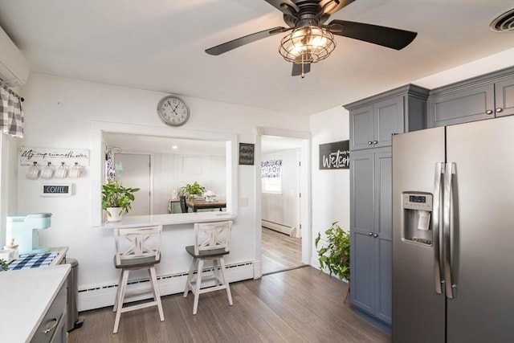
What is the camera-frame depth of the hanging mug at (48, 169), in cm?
250.4
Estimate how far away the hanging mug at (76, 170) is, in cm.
260.2
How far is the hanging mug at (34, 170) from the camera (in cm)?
246.1
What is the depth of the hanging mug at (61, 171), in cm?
255.5
